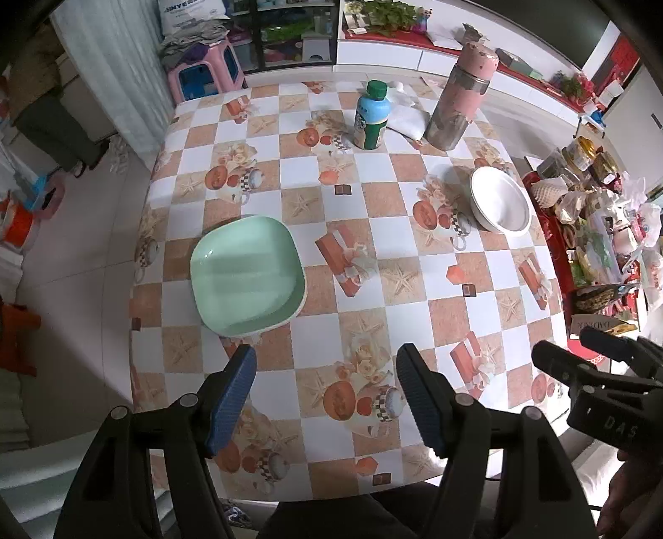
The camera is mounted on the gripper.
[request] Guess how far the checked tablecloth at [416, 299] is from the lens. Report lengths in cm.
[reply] 33.4 cm
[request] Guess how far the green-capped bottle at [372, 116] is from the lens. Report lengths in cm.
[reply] 33.4 cm
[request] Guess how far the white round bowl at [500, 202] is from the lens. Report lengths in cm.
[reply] 38.3 cm
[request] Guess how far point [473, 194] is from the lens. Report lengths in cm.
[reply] 33.7 cm
